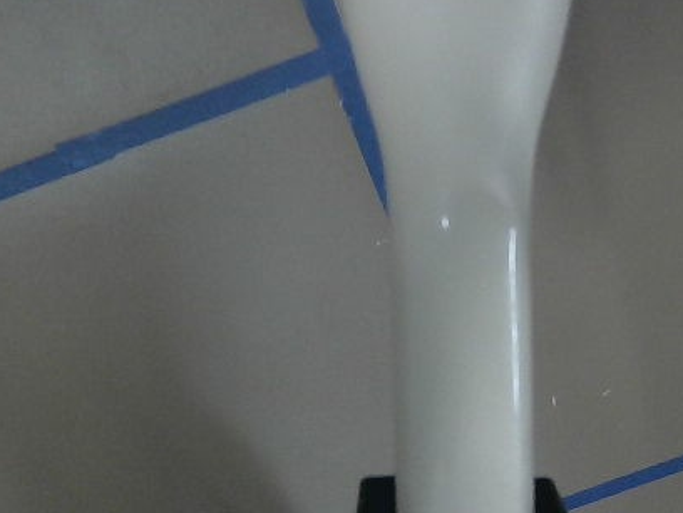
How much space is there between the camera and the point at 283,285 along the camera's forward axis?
300mm

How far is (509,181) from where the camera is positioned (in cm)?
12.4

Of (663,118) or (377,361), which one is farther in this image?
(377,361)

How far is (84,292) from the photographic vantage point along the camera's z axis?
0.972 ft

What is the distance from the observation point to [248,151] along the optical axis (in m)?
0.274

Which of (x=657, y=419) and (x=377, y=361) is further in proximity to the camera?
(x=657, y=419)

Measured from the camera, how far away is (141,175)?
27.6 cm

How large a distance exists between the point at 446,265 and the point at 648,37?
7.15 inches

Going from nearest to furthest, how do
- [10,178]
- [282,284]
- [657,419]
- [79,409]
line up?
[10,178] < [282,284] < [79,409] < [657,419]

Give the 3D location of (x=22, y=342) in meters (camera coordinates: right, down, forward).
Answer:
(-0.120, 0.033, 0.305)

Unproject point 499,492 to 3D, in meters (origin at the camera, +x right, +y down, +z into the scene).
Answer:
(0.026, 0.039, 0.128)

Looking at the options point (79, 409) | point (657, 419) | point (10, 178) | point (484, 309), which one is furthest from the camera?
point (657, 419)

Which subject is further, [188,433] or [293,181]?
[188,433]

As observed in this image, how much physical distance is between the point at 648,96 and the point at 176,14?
166mm

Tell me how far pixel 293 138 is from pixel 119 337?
0.346 ft

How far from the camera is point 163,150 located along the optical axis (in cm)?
27.2

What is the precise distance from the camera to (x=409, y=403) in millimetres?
132

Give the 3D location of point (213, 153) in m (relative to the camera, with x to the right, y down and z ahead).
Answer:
(-0.044, -0.036, 0.273)

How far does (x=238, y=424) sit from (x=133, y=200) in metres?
0.108

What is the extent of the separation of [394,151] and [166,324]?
7.73 inches

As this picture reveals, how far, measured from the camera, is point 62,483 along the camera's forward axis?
13.33 inches

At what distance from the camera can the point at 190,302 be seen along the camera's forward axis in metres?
0.301

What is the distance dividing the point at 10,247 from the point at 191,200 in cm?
6.6
